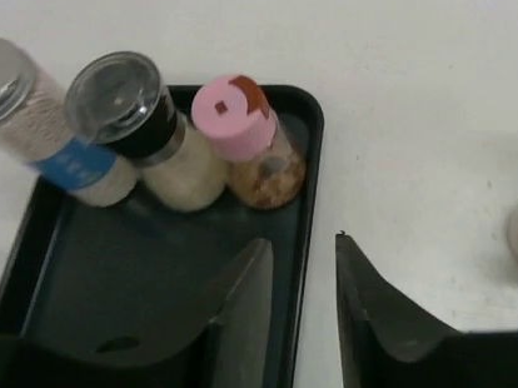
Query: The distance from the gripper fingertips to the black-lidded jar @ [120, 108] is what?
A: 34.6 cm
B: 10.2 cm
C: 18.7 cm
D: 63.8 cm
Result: C: 18.7 cm
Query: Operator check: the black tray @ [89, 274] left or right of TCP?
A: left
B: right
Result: A: left
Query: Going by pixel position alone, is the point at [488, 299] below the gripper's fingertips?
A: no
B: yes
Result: B: yes
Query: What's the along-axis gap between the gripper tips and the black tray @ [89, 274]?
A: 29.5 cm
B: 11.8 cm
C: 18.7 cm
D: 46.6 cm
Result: B: 11.8 cm
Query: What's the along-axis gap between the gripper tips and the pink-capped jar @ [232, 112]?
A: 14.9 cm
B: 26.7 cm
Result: A: 14.9 cm
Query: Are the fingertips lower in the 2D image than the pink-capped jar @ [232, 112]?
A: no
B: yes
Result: B: yes
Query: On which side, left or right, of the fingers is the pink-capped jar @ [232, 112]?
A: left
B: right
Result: A: left
